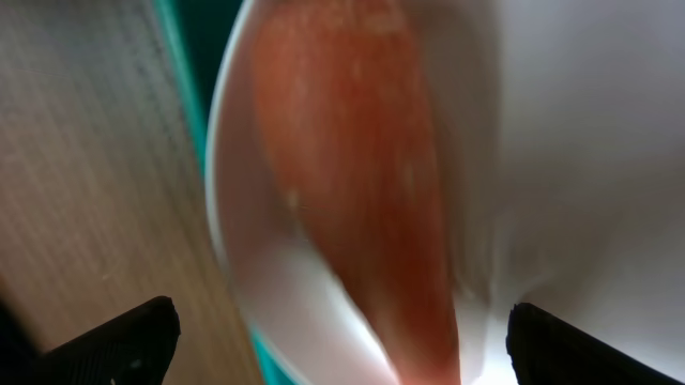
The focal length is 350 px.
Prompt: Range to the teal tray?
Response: 6.5 cm

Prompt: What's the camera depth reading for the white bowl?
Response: 7.1 cm

